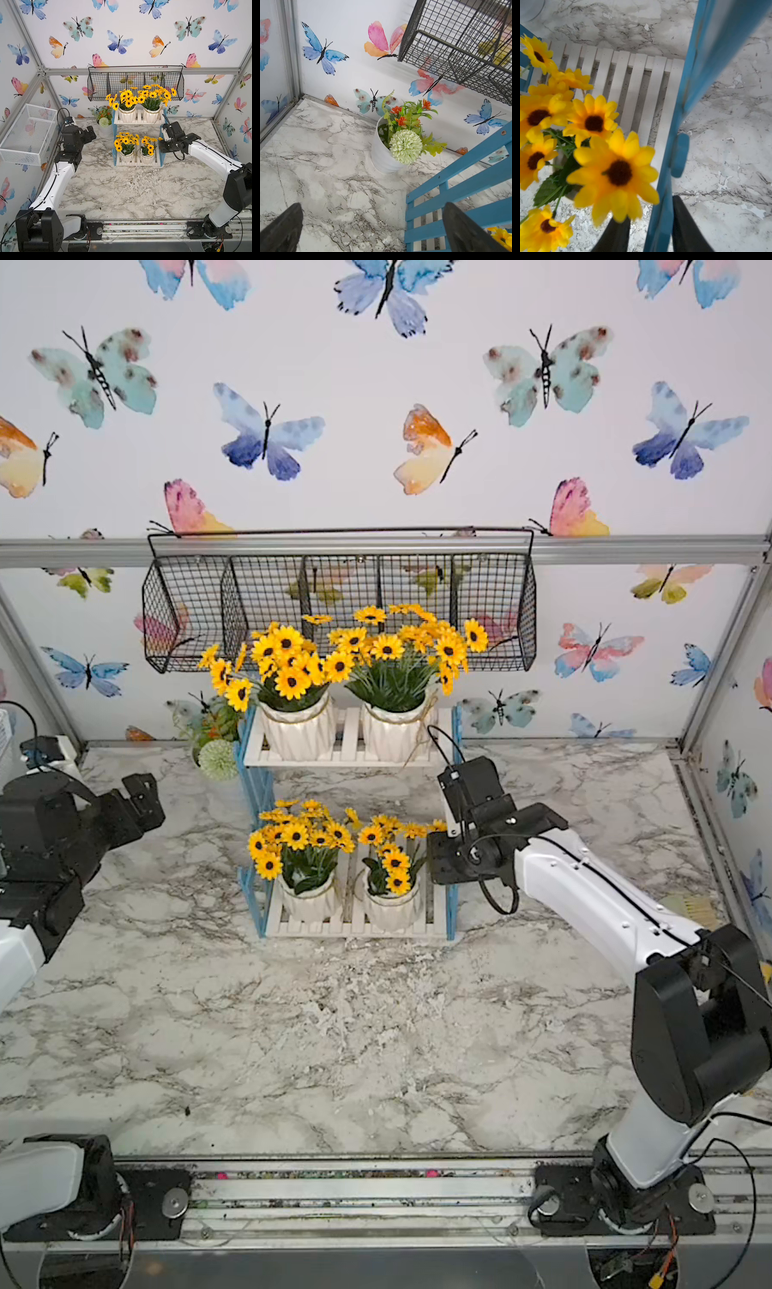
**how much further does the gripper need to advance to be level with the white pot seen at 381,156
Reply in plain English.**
Measured along the approach axis, the fingertips are short of the white pot seen at 381,156 by 215 millimetres.

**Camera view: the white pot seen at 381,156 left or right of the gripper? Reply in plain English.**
In this image, the white pot seen at 381,156 sits on the gripper's right.

